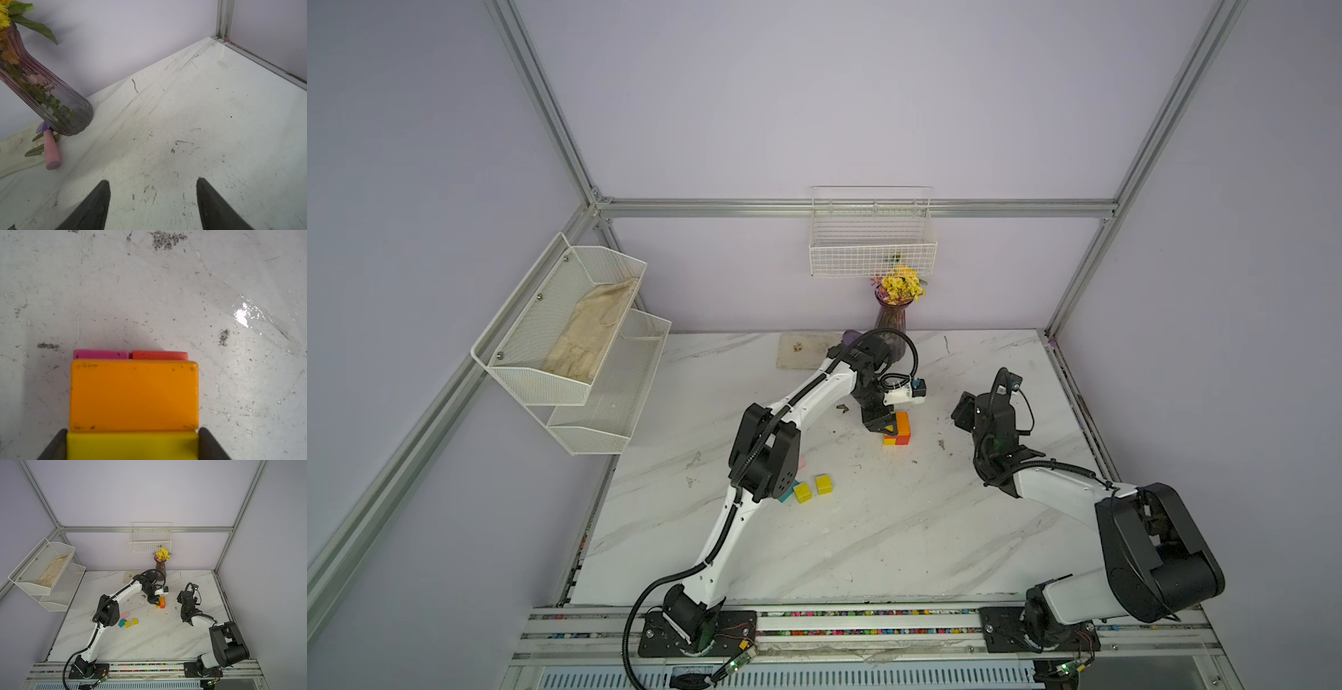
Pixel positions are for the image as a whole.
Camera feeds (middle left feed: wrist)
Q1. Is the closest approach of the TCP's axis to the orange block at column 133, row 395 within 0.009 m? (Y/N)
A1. N

